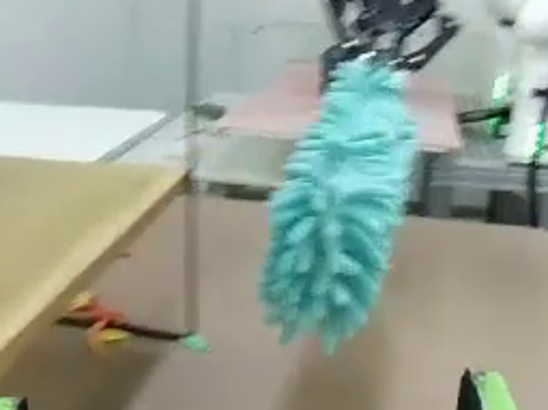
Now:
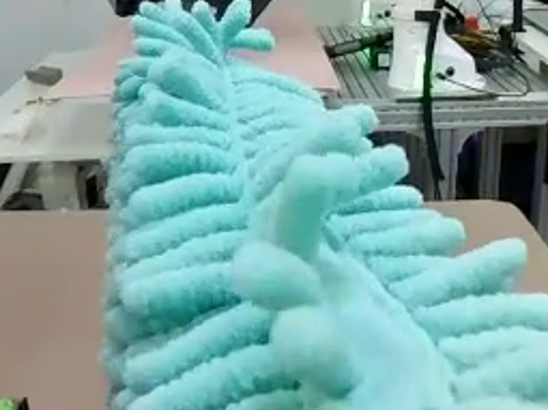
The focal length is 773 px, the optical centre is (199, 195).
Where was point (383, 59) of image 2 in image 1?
[504, 128]
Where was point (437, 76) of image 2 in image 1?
[544, 147]
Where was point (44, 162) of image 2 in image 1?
[201, 181]
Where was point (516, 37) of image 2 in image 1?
out of view
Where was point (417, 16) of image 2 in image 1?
[534, 92]
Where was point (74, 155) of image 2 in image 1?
[228, 178]
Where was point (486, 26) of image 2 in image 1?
out of view
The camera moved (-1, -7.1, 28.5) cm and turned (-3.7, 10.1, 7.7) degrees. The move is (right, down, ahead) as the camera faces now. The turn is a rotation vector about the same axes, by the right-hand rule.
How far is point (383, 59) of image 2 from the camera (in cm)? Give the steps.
Same point in image 1: (504, 128)
Lens distortion: too large to triangulate
Depth by eye ≈ 183.1 cm
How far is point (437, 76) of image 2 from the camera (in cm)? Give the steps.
Same point in image 1: (544, 147)
Lens distortion: too large to triangulate
Depth by eye ≈ 158.3 cm
